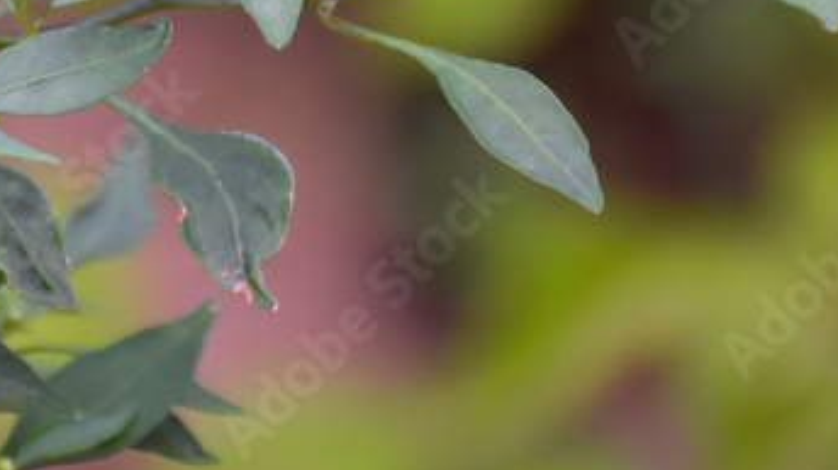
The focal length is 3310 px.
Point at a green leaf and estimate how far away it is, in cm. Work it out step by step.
Position in the image: (510, 118)
Opposite edges: (337, 20), (602, 188)
Apparent size = √((602 - 337)² + (188 - 20)²) = 314 px
Real size ≈ 4.0 cm
Distance = focal length × real size / apparent size = 3310 × 4.0 / 314 = 42.2 cm
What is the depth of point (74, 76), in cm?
42.6
